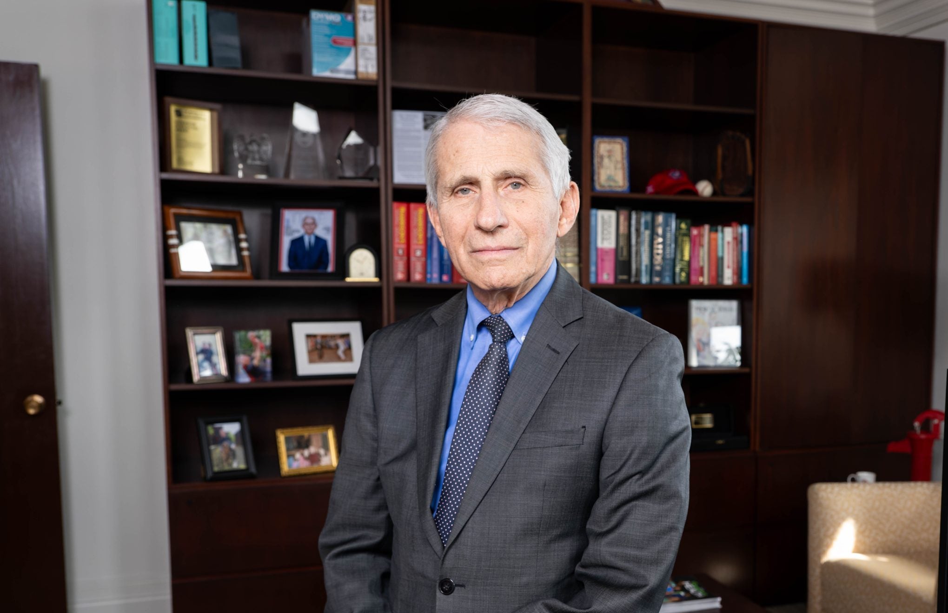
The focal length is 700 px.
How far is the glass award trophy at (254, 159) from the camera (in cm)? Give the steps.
Endpoints: (252, 134), (252, 178)
Actual size ~ 16.9 cm
Size in the image = 178 - 134 = 44 px
Depth = focal length * actual size / size in the image = 700 * 16.9 / 44 = 268.9 cm
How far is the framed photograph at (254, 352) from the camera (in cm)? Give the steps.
Endpoints: (252, 330), (252, 382)
Actual size ~ 20.3 cm
Size in the image = 382 - 330 = 52 px
Depth = focal length * actual size / size in the image = 700 * 20.3 / 52 = 273.3 cm
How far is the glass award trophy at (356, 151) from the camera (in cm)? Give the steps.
Endpoints: (353, 129), (353, 178)
Actual size ~ 19.6 cm
Size in the image = 178 - 129 = 49 px
Depth = focal length * actual size / size in the image = 700 * 19.6 / 49 = 280.0 cm
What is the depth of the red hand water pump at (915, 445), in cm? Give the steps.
Endpoints: (930, 409), (914, 481)
Actual size ~ 30.2 cm
Size in the image = sqrt((930 - 914)**2 + (481 - 409)**2) = 74 px
Depth = focal length * actual size / size in the image = 700 * 30.2 / 74 = 285.7 cm
